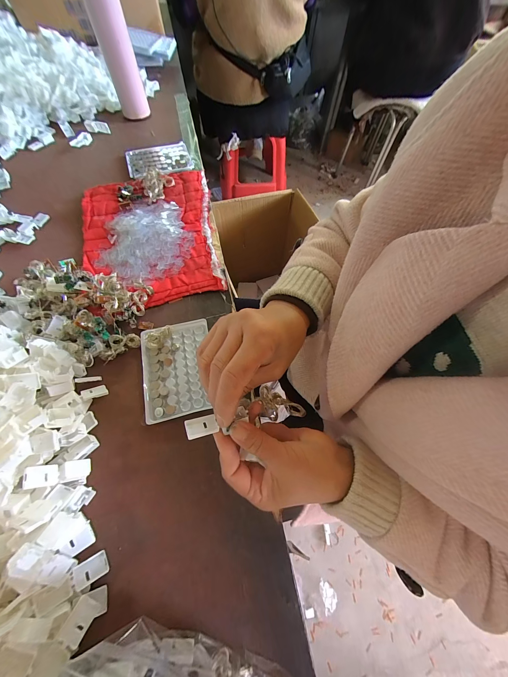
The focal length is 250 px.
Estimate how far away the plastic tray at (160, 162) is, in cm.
52.7
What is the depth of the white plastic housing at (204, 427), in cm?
21.9
